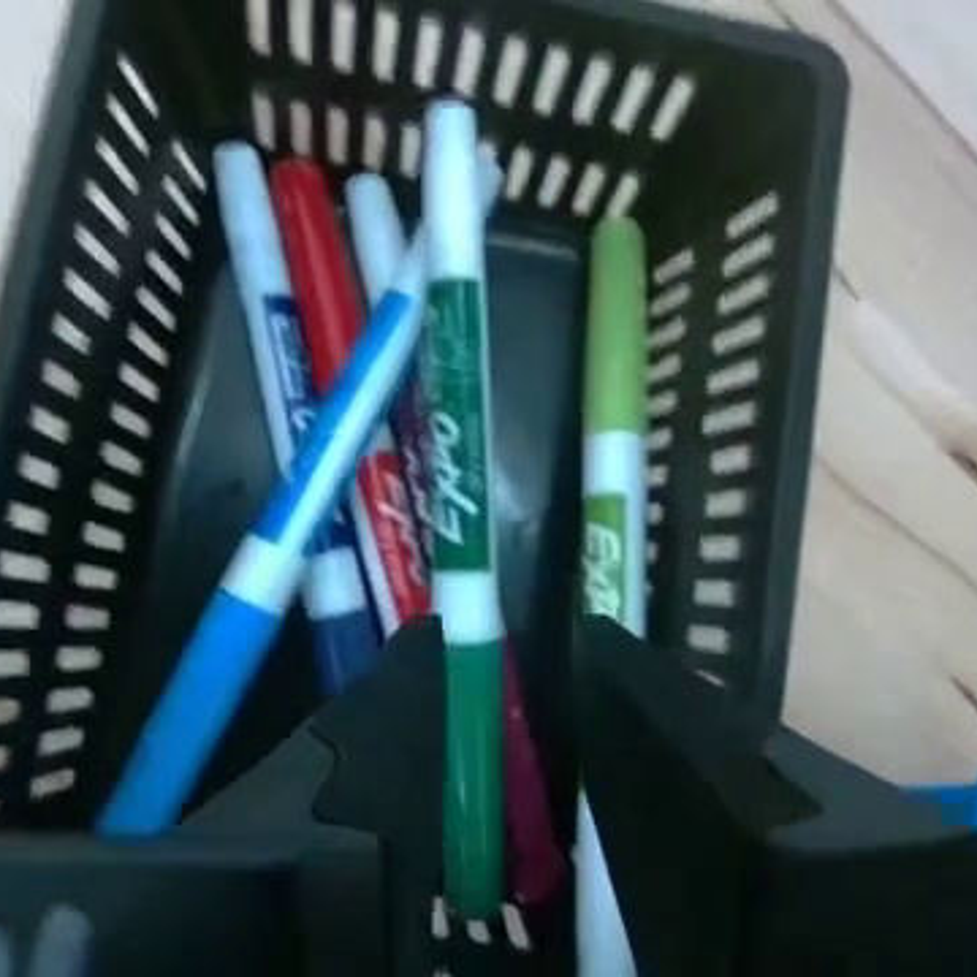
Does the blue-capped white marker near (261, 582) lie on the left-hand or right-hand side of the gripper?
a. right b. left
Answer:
b.
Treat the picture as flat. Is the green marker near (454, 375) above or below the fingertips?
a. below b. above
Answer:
b.
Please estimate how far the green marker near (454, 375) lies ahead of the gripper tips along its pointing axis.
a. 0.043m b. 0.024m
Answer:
a.
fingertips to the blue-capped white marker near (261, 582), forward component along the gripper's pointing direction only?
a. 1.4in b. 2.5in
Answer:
a.
